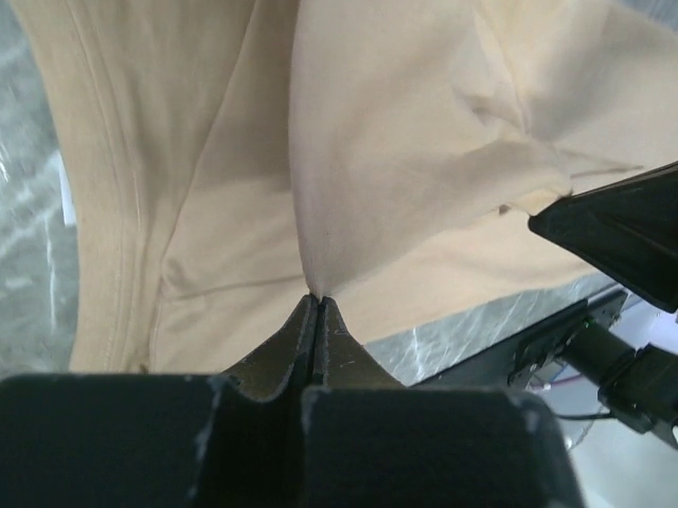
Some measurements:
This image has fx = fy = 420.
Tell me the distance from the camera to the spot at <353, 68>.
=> I'd estimate 18.0 cm.
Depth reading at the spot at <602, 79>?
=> The depth is 29.7 cm.
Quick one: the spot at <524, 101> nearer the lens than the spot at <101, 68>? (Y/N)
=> N.
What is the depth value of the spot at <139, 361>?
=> Close to 22.3 cm.
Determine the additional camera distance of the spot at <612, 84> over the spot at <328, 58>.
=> I'd say 13.4 cm.
